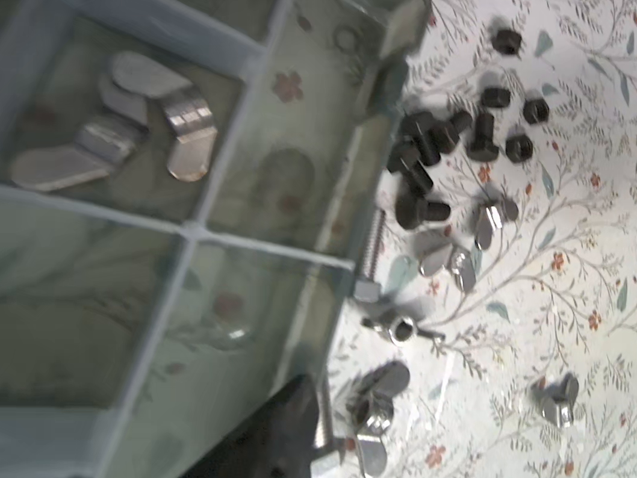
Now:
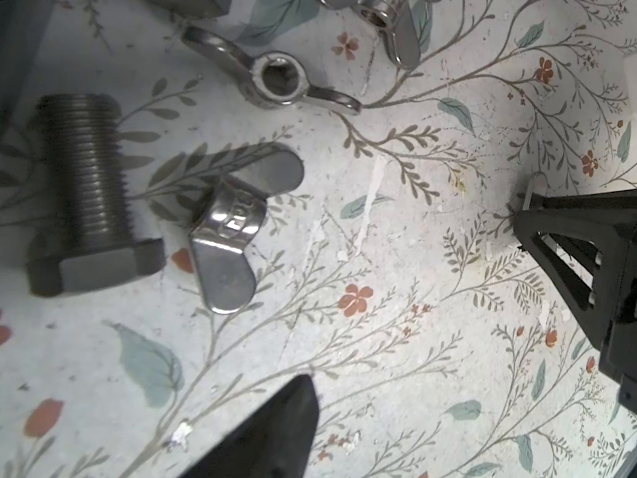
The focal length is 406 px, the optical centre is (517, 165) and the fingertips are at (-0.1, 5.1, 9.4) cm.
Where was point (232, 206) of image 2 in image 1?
[377, 413]
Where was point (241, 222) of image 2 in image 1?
[381, 421]
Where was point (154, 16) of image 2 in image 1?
[343, 305]
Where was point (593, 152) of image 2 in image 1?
[597, 310]
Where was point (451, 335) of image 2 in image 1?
[495, 474]
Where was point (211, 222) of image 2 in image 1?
[367, 425]
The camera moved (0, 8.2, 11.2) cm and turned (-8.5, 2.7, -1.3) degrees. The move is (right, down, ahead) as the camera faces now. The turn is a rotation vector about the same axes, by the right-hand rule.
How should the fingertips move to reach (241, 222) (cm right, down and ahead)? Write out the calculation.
Match in image 1: (381, 421)
Lens distortion: small
Without the rotation = (381, 421) rotated by (8.5, -2.7, 1.3) degrees = (366, 344)
Parallax in x = 366 − 241 = 125 px
Pixels from centre = 366 − 517 = -151 px
Depth = (focal length × move right − pixels from centre × move ahead) / parallax = (406 × 0 − (-151) × 11.2) / 125 = (0 − (-1691.2)) / 125 = 1691.2 / 125 = 13.5 cm
Right of the camera = (x − centre x) × depth / focal length = (241 − 517) × 13.5 / 406 = -9.2 cm
Down from the camera = (y − centre y) × depth / focal length = (222 − 165) × 13.5 / 406 = 1.9 cm
Offset = (right, down, depth) − fingertips = (-9.2, 1.9, 13.5) − (-0.1, 5.1, 9.4) = (-9.1, -3.2, 4.1) cm
Would closing now pinch that exact spot? no
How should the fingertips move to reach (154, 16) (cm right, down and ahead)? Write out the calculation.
Match in image 1: (343, 305)
Lens distortion: small, but non-square pixels can throw off triangulation
Depth by eye ≈ 12.9 cm
Right of the camera ≈ -11.6 cm
Down from the camera ≈ -4.5 cm
Offset = (right, down, depth) − fingertips = (-11.6, -4.5, 12.9) − (-0.1, 5.1, 9.4) = (-11.5, -9.6, 3.5) cm
Would closing now pinch that exact spot? no
